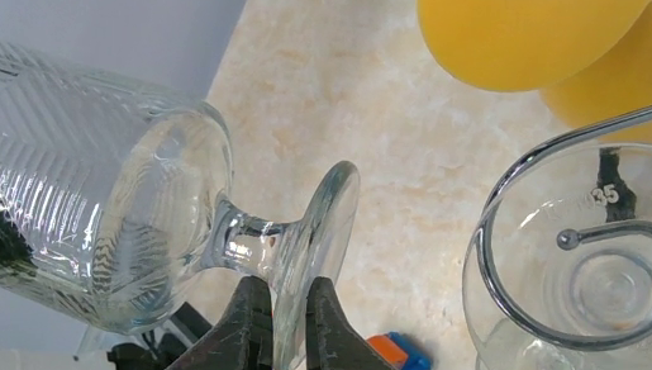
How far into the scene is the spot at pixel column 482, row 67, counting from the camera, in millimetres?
about 178 millimetres
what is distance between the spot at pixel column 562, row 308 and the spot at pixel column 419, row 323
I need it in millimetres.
about 407 millimetres
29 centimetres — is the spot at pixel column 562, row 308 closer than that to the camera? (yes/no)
yes
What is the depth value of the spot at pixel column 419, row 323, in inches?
about 21.0 inches
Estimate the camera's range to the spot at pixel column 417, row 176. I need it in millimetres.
about 578 millimetres
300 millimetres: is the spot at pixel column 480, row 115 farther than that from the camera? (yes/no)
yes
